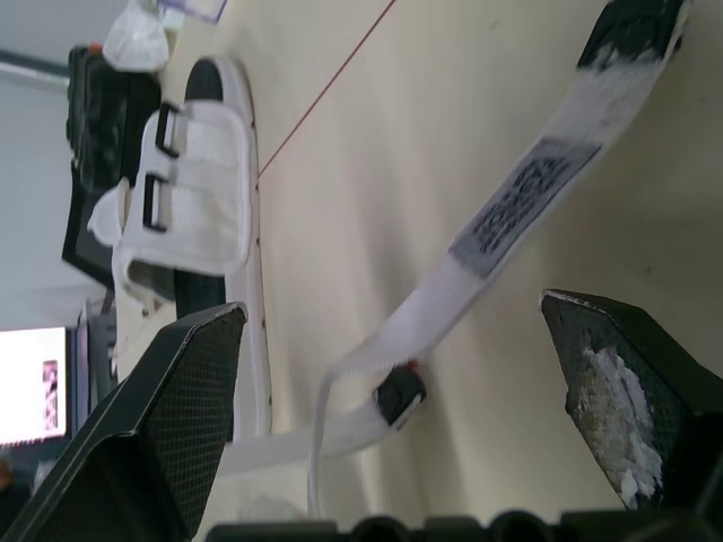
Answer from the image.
Which would the camera see as farther away: the white strap at (508, 215) or the spot at pixel (337, 105)? Answer in JSON.
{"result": "spot at pixel (337, 105)"}
Which would the camera see as farther away: the spot at pixel (528, 229) or the spot at pixel (157, 252)? Answer in JSON.
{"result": "spot at pixel (157, 252)"}
Which would the camera see as farther away: the spot at pixel (511, 17) or the spot at pixel (619, 409)? Answer in JSON.
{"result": "spot at pixel (511, 17)"}
